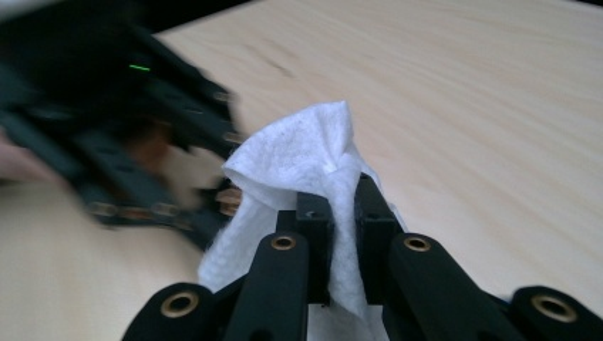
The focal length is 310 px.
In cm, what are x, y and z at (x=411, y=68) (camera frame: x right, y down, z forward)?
(10.6, -9.8, 29.6)

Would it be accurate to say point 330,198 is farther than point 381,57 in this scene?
No

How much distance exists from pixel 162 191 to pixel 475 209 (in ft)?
0.575

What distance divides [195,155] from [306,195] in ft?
0.574

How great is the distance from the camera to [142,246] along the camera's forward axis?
0.190 m

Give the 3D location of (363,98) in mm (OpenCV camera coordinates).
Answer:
(55, -63, 271)

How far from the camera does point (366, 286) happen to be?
0.258 ft

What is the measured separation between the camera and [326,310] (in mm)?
82

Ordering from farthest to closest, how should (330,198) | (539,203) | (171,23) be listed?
(171,23), (539,203), (330,198)

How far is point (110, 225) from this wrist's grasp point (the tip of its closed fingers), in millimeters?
87

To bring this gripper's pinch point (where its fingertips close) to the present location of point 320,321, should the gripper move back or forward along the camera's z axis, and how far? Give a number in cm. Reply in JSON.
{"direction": "back", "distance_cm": 2.8}

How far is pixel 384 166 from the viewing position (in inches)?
8.54

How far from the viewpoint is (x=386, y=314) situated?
0.073m

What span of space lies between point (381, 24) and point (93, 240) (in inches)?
14.04

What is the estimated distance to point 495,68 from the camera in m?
0.284

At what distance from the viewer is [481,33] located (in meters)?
0.329

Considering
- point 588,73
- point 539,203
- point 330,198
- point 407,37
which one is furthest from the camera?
point 407,37

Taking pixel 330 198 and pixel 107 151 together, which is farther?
pixel 107 151

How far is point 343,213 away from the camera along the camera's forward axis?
85 millimetres

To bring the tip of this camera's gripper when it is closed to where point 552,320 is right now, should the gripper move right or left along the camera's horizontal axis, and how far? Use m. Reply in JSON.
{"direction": "right", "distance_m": 0.032}

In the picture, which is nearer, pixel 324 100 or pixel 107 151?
pixel 107 151

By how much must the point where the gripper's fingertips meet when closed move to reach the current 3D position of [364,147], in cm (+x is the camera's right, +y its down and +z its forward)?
(3.9, -2.4, 11.9)

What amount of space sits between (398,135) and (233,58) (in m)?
0.205

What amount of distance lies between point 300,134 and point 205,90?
0.254 feet

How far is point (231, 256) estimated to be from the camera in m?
0.101

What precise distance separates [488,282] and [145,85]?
194mm

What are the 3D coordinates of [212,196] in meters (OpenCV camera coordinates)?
(-0.041, 0.012, 0.144)
